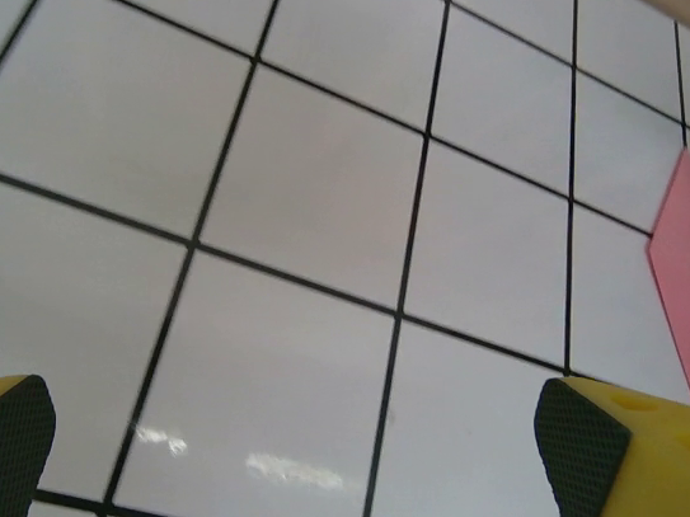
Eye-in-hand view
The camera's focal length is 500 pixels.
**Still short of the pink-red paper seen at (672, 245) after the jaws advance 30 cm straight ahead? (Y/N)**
N.

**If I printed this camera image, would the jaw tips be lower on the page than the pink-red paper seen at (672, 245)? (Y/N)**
Y.

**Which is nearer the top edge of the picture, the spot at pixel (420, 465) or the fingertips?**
The fingertips.

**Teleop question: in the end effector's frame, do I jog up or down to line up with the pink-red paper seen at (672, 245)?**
Down.

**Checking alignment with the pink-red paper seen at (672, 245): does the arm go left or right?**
Right.

